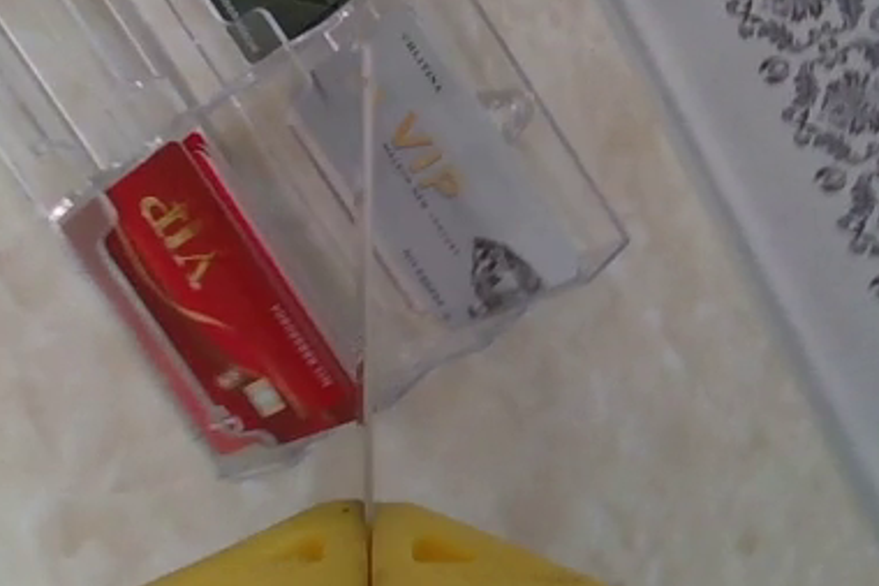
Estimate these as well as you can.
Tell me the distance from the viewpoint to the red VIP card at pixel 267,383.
Roughly 26.0 centimeters

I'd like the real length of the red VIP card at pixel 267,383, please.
Roughly 9.0 centimeters

